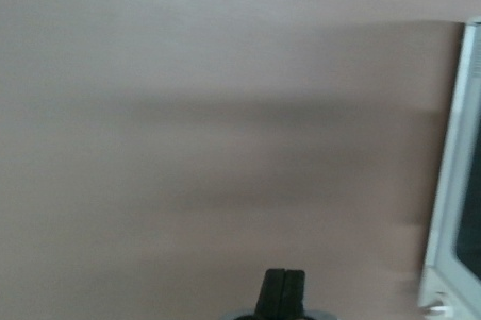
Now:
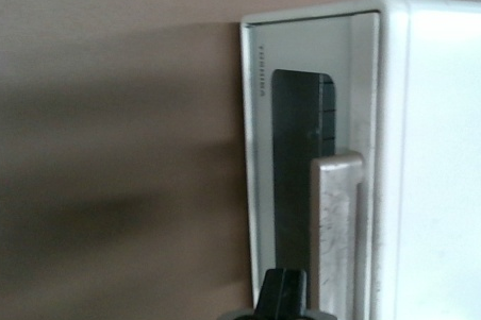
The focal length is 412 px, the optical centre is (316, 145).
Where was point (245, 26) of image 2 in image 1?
[471, 24]
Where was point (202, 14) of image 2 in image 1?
[437, 14]
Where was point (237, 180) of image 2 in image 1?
[435, 144]
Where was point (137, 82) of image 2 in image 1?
[384, 57]
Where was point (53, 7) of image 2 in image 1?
[347, 1]
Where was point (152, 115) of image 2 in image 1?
[388, 82]
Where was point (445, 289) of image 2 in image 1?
out of view
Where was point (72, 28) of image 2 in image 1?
[354, 15]
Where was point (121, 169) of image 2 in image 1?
[361, 116]
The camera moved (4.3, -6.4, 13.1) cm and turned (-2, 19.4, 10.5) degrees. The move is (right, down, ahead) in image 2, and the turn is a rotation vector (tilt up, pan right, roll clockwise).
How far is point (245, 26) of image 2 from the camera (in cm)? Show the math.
Same point in image 1: (471, 24)
Lens distortion: small
Corrected for the turn = (471, 24) rotated by (2, -19.4, -10.5) degrees = (302, 3)
Disparity in x = 302 − 245 = 57 px
Pixels from centre = 302 − 316 = -14 px
Depth = (focal length × move right − pixels from centre × move ahead) / disparity = (412 × 4.3 − (-14) × 13.1) / 57 = (1771.6 − (-183.4)) / 57 = 1955 / 57 = 34.3 cm
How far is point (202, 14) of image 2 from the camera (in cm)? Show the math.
Same point in image 1: (437, 14)
Lens distortion: small
Corrected for the turn = (437, 14) rotated by (2, -19.4, -10.5) degrees = (269, -5)
Disparity in x = 269 − 202 = 67 px
Pixels from centre = 269 − 316 = -47 px
Depth = (focal length × move right − pixels from centre × move ahead) / disparity = (412 × 4.3 − (-47) × 13.1) / 67 = (1771.6 − (-615.7)) / 67 = 2387.3 / 67 = 35.6 cm
